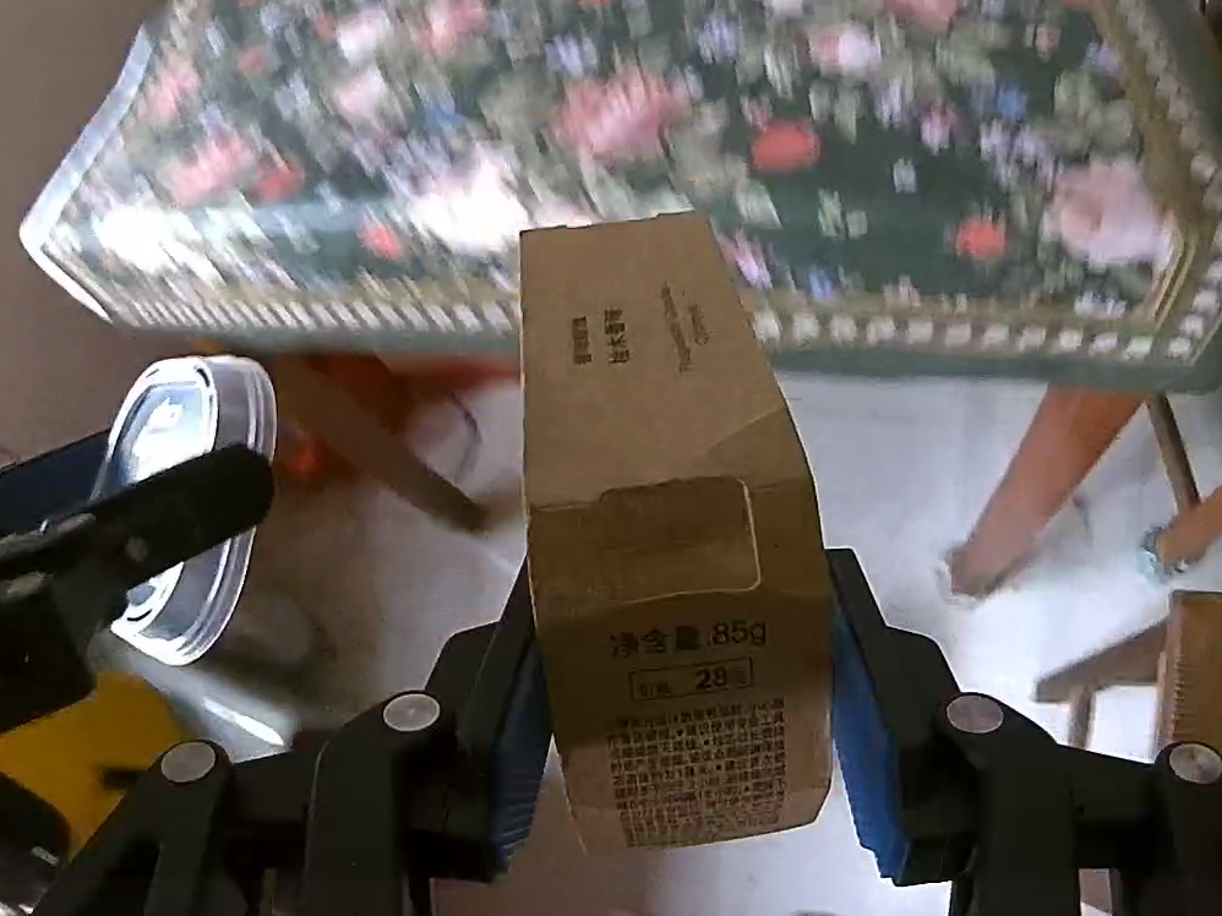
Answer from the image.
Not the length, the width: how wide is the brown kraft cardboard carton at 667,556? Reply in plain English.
Width-wise, the brown kraft cardboard carton at 667,556 comes in at 4 cm.
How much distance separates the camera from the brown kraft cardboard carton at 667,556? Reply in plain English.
The brown kraft cardboard carton at 667,556 lies at roughly 9 cm from the camera.
